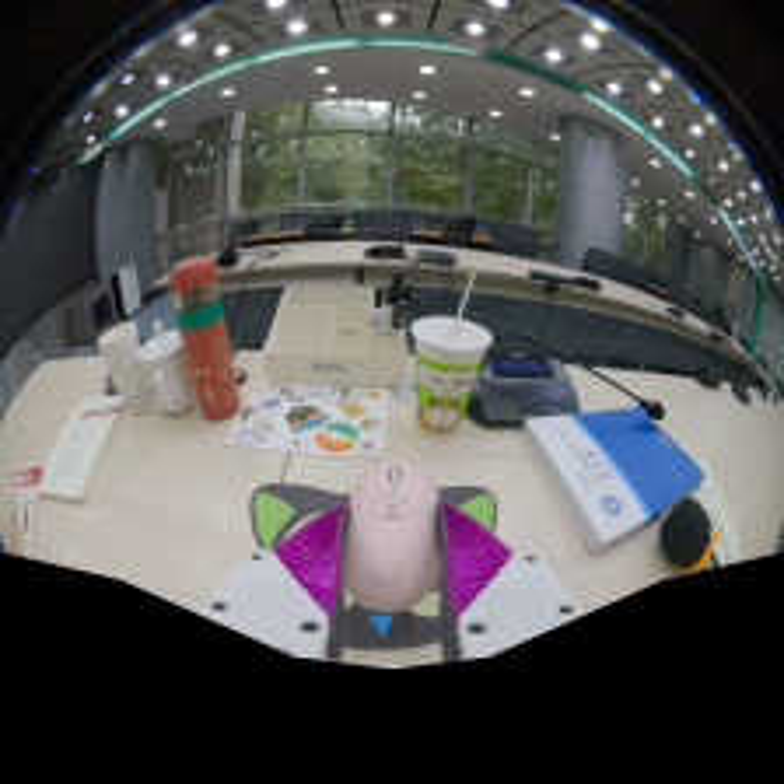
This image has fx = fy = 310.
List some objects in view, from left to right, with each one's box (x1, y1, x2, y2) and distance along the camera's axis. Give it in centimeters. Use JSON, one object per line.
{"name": "white ceramic mug", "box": [136, 322, 192, 413], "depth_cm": 31.9}
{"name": "red bottle", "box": [172, 256, 242, 420], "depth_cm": 28.2}
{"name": "sticker sheet", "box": [224, 382, 388, 458], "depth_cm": 40.1}
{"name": "cat-shaped mouse pad", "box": [248, 483, 497, 651], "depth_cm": 27.3}
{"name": "beige storage box", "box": [266, 284, 406, 385], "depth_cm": 47.2}
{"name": "white paper cup", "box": [413, 315, 494, 434], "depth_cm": 30.7}
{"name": "blue and white book", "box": [525, 406, 704, 553], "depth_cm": 30.1}

